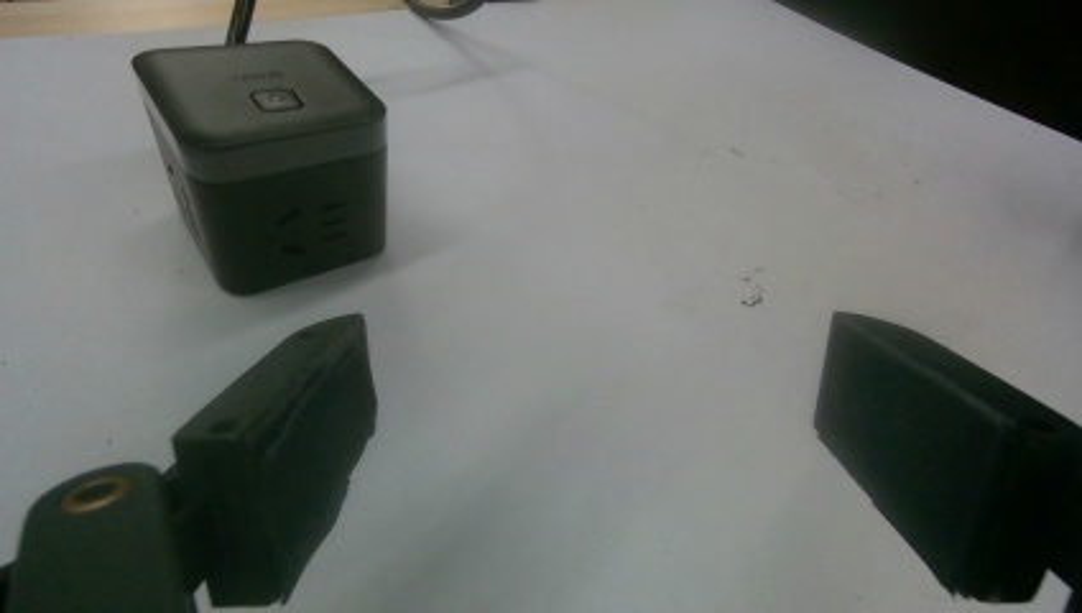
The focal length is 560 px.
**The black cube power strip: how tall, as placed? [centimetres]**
about 5.8 cm

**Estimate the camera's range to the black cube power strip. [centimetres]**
about 15.7 cm

